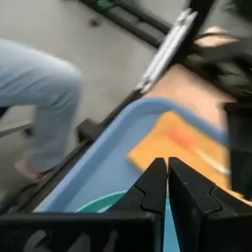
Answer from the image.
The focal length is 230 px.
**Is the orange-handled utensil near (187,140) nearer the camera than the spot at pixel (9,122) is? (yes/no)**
Yes.

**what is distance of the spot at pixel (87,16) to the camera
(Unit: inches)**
70.1 inches or so.

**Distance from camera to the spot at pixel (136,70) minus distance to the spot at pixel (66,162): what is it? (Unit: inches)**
Around 48.3 inches deeper.

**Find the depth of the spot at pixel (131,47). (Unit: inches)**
Depth: 64.9 inches.

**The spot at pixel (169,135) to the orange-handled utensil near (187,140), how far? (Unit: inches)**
Roughly 1.2 inches in a straight line.

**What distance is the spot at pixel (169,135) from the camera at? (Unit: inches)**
13.7 inches or so.

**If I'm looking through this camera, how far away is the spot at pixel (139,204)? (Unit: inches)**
It's about 2.4 inches away.

